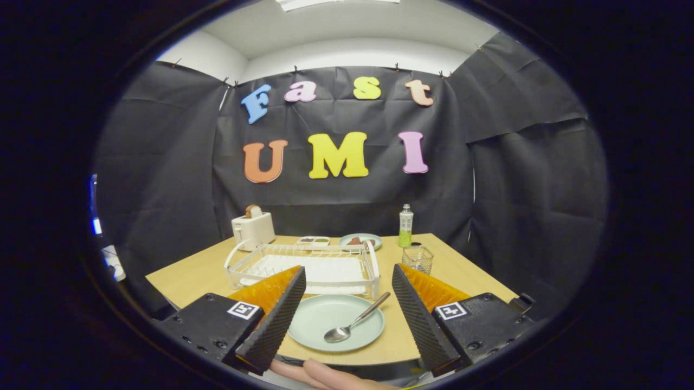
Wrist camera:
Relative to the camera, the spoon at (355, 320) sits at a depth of 25.4 centimetres.
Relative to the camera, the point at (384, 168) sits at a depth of 96.4 centimetres.
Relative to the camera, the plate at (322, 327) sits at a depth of 23.9 centimetres.
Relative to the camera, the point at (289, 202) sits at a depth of 96.3 centimetres.
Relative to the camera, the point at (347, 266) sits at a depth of 52.2 centimetres.
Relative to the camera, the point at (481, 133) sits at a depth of 73.7 centimetres.
